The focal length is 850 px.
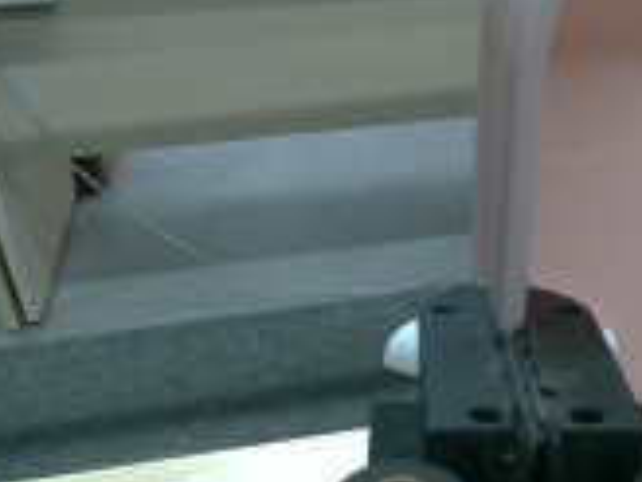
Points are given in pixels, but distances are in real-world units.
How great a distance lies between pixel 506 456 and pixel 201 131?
4.847 feet

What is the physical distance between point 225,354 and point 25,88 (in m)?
0.546

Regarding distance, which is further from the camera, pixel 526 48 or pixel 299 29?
pixel 299 29

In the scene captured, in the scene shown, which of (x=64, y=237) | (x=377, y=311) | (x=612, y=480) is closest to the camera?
(x=612, y=480)

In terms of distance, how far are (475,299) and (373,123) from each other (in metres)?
1.444

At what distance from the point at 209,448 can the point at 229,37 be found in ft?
2.176

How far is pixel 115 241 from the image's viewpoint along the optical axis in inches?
76.30

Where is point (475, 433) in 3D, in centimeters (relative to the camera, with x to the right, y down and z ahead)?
(1.4, 1.8, 7.7)

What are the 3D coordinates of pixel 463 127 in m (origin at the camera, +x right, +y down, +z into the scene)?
(0.395, -0.309, 2.317)

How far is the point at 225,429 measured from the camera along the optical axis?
1.354 metres

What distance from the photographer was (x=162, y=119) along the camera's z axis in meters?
1.509

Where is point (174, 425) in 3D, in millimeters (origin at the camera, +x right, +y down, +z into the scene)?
(-229, 294, 1375)

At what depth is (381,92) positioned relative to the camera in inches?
59.33

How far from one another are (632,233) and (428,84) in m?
1.380

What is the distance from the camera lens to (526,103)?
9.2 centimetres

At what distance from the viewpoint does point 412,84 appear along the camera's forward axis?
150.5cm

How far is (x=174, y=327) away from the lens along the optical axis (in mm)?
1619

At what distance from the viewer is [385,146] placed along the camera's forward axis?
7.374 ft

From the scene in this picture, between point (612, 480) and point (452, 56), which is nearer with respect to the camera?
point (612, 480)

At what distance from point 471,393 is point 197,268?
174.1 cm

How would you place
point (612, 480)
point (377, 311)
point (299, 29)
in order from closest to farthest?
1. point (612, 480)
2. point (299, 29)
3. point (377, 311)

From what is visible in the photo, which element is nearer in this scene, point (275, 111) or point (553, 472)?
point (553, 472)

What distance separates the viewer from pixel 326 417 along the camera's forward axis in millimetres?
1349
